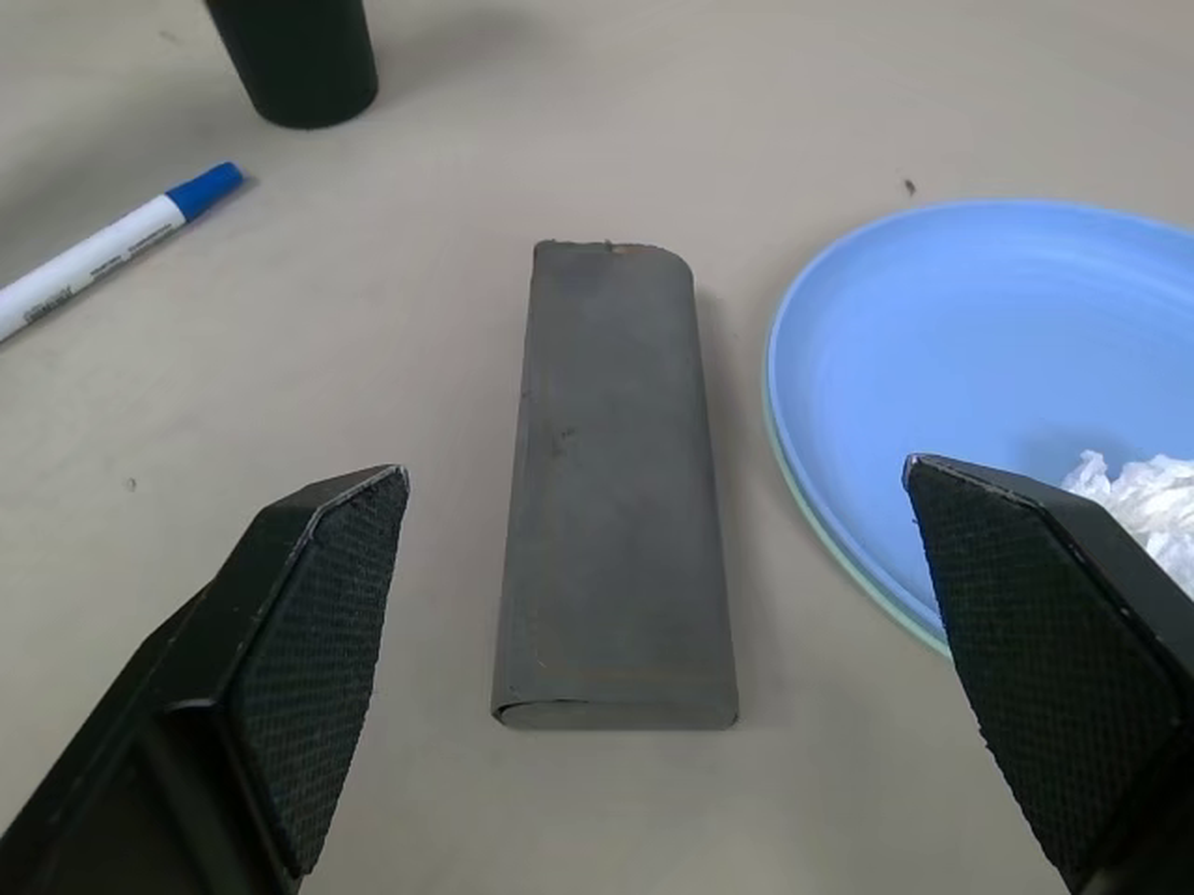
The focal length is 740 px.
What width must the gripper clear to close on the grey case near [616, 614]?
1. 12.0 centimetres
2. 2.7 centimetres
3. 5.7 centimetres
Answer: 3
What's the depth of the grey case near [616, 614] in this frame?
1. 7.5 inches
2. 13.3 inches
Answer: 1
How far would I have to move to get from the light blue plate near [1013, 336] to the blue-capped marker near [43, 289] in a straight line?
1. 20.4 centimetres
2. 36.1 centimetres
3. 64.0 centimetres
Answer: 2
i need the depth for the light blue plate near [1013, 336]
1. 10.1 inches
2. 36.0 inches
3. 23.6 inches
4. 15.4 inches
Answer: 1
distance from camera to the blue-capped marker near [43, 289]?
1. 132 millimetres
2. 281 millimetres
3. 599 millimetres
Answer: 2
